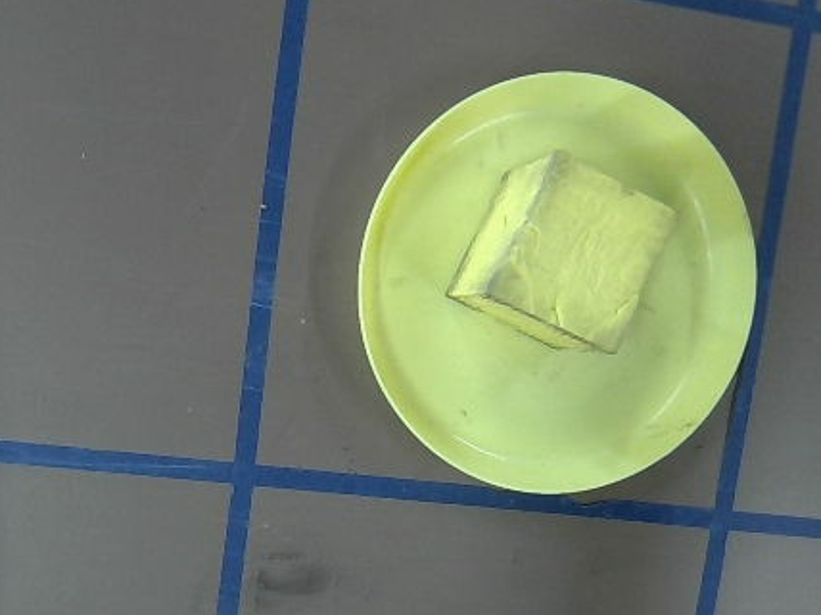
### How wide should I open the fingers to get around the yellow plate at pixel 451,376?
My estimate is 18.5 centimeters.

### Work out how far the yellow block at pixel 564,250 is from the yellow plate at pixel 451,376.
About 8.3 centimeters.

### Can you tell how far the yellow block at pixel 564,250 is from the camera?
Maybe 34.6 centimeters.

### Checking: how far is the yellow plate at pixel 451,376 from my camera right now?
That's 40.6 centimeters.

